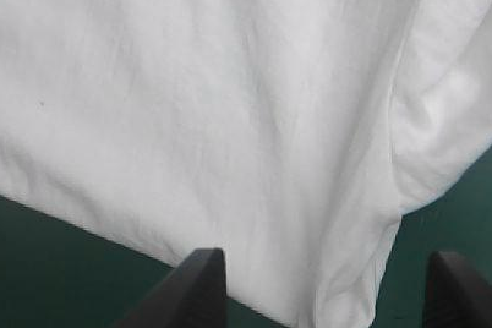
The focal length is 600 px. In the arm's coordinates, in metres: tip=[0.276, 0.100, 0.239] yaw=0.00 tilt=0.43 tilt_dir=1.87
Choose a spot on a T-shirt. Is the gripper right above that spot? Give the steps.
T-shirt: pixel (235, 53)
Where the gripper would land: (359, 230)
Error right in the image ≈ -0.063 m
Error up in the image ≈ 0.078 m
Image right, in the arm's axes = (cos(yaw), sin(yaw)) = (cos(0.00), sin(0.00)) = (1.000, 0.000)
Image up, in the arm's axes = (-sin(yaw), cos(yaw)) = (0.000, 1.000)
Move = error right * image right + error up * image up = -0.063 * (1.000, 0.000) + 0.078 * (0.000, 1.000) = (-0.063, 0.078) m
New position = tip + move = (0.276, 0.100) + (-0.063, 0.078) = (0.213, 0.178) m
Length of the move = sqrt((-0.063)^2 + 0.078^2) = 0.100 m
Lined up (within 0.02 m)? 0.100 >= 0.02, so no
